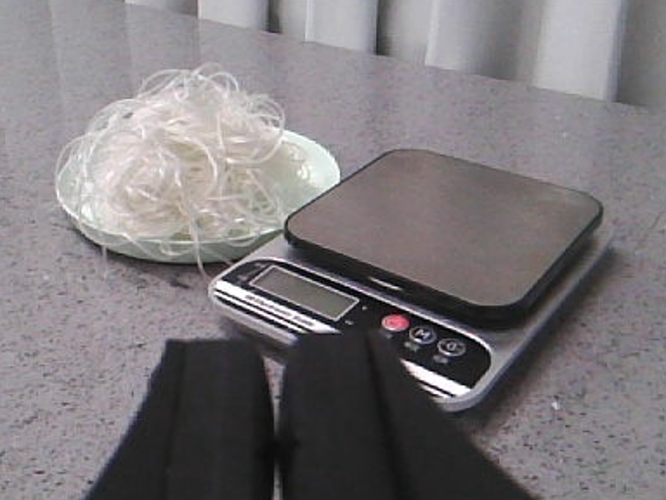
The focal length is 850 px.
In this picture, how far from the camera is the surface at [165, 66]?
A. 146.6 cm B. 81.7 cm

B.

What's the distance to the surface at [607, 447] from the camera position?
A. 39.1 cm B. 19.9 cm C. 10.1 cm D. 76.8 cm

A.

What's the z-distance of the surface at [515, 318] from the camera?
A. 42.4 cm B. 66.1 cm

A.

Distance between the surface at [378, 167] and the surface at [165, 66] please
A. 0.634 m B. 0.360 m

B.

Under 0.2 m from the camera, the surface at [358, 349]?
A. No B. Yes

B.

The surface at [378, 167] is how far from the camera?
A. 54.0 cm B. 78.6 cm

A.

